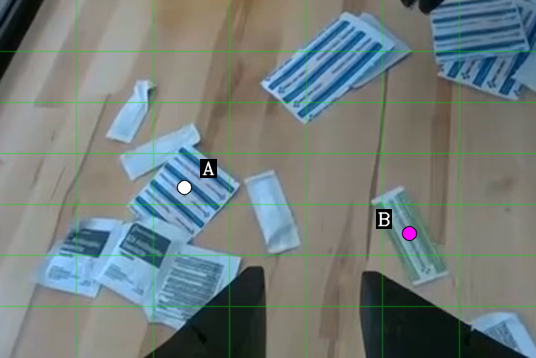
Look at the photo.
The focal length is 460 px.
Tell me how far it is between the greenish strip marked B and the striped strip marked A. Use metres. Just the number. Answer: 0.157
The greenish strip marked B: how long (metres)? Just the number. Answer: 0.061
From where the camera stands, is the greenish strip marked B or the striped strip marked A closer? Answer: greenish strip
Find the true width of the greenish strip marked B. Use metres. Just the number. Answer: 0.021
